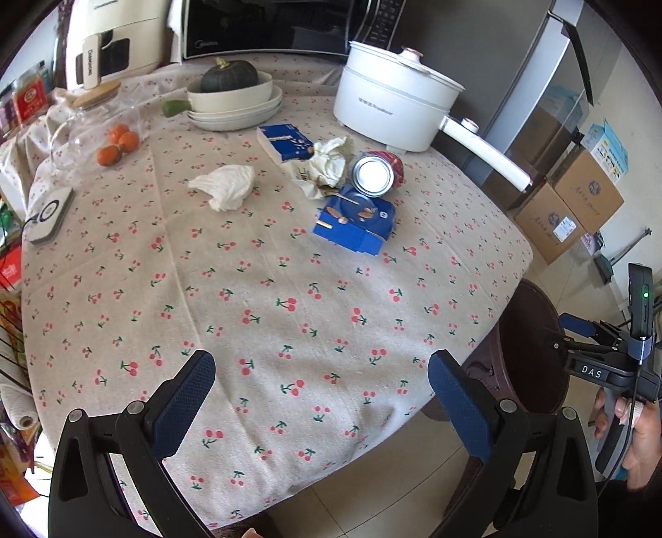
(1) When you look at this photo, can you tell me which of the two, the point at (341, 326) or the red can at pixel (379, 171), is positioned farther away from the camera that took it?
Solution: The red can at pixel (379, 171), I'd say.
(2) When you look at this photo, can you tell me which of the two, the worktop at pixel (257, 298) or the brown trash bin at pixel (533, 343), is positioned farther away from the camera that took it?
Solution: The brown trash bin, I'd say.
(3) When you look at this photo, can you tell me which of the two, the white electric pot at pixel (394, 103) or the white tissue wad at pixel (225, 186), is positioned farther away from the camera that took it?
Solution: The white electric pot, I'd say.
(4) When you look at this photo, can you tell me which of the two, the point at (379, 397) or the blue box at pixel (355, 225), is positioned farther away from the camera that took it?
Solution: The blue box at pixel (355, 225), I'd say.
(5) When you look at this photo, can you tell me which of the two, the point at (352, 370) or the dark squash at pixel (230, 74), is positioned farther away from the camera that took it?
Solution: The dark squash at pixel (230, 74), I'd say.
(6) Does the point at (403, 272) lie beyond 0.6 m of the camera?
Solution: No.
